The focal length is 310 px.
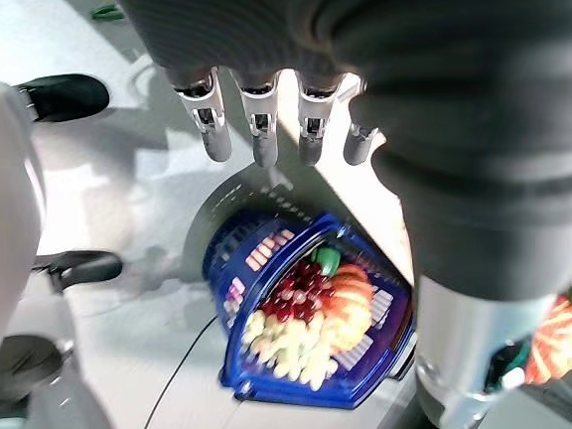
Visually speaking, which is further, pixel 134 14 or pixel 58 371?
pixel 58 371

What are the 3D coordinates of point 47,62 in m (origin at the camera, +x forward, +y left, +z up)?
(0.522, 0.387, 0.247)

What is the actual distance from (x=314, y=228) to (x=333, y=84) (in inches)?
13.31

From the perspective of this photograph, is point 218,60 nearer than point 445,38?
No

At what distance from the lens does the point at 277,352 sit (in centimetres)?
55.5

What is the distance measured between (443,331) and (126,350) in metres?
0.841

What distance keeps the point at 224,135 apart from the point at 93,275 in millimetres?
582

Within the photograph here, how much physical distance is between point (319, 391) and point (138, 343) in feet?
1.479

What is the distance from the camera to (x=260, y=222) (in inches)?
22.58

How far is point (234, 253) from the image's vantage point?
0.569 m

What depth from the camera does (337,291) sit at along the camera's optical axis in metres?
0.653

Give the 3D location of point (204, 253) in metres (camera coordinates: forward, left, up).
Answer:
(0.756, 0.200, -0.097)

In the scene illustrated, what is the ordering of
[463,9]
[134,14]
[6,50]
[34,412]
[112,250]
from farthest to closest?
[112,250]
[6,50]
[34,412]
[134,14]
[463,9]

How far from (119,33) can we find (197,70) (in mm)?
590

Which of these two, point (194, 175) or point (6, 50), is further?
point (194, 175)

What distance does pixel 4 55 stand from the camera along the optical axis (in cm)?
49.5

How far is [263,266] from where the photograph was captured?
1.473ft

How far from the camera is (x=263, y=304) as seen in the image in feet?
1.902

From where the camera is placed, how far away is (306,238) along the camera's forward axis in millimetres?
452

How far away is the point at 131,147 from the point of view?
2.023ft

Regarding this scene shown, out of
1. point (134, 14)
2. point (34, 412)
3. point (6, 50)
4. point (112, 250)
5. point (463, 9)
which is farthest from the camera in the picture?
point (112, 250)

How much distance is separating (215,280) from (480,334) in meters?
0.578

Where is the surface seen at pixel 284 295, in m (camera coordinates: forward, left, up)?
(0.588, 0.003, -0.157)
